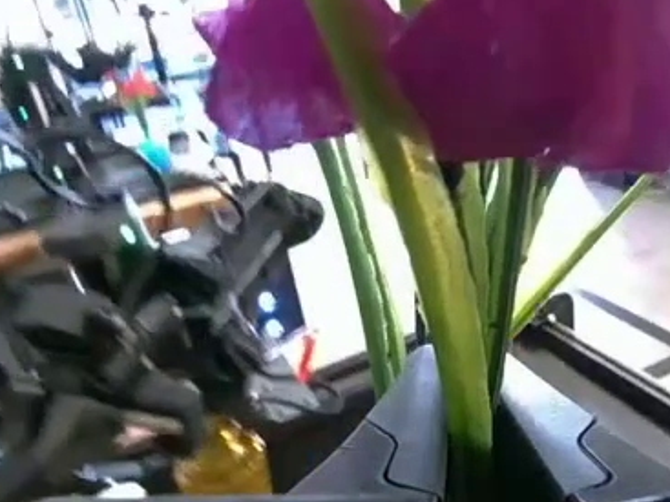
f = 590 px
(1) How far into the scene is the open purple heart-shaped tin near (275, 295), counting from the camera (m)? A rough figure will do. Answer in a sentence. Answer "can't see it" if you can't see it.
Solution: can't see it
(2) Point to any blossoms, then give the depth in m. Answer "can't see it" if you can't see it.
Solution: (565, 44), 0.07 m
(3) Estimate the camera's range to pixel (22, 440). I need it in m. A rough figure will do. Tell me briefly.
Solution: Maybe 0.41 m.
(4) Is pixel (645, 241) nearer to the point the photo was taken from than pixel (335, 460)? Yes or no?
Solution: No
